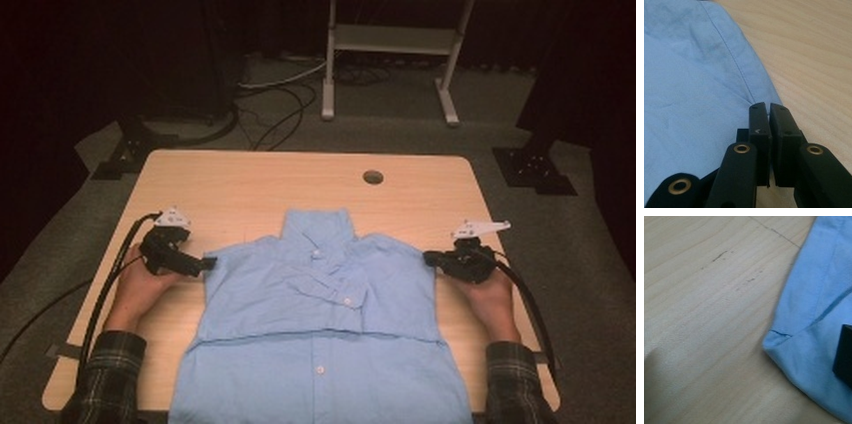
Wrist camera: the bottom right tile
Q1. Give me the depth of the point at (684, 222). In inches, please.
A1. Approximately 5.6 inches.

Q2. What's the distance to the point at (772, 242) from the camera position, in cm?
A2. Roughly 14.2 centimetres from the viewpoint.

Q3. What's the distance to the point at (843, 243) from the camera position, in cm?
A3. 14.2 centimetres or so.

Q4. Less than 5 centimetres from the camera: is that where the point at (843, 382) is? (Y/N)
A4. N.

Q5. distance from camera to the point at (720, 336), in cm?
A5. About 10.7 centimetres.

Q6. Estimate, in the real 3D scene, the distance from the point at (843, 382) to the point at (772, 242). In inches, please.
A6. The distance is about 3.7 inches.

